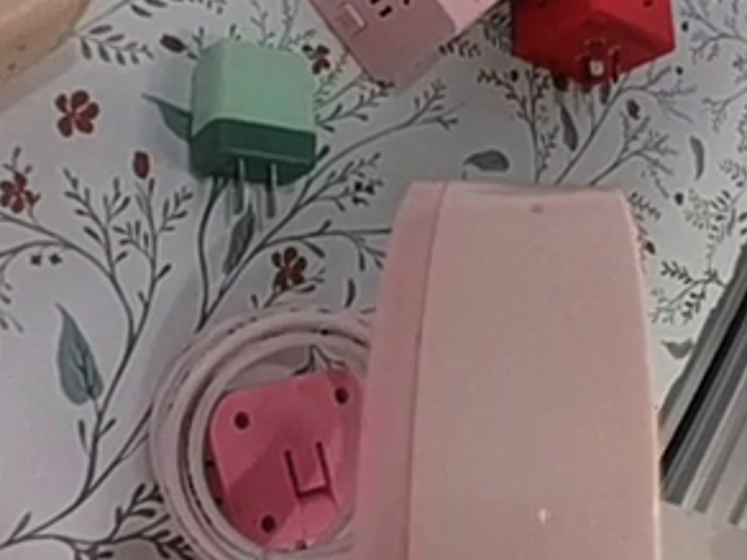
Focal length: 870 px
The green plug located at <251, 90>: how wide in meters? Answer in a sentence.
In reality, the green plug located at <251, 90> is 0.043 metres wide.

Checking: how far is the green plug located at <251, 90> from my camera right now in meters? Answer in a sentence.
The green plug located at <251, 90> lies at roughly 0.294 metres from the camera.

